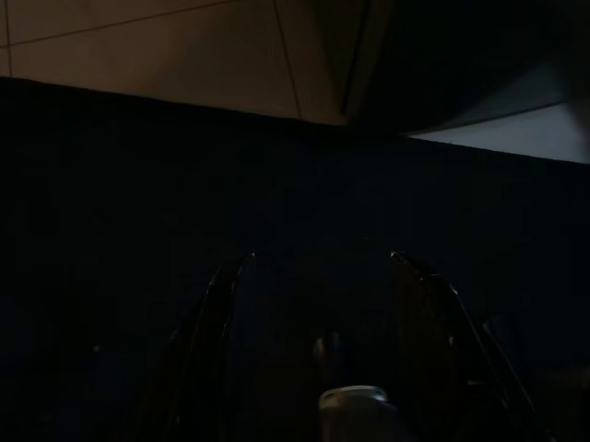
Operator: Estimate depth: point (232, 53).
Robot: Roughly 0.829 m
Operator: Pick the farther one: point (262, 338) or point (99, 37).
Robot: Point (99, 37)
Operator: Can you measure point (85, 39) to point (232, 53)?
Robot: Roughly 0.353 m
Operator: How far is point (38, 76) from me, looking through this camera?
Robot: Roughly 0.839 m
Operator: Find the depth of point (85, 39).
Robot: Roughly 0.851 m
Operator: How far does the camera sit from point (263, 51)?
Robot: Roughly 0.826 m
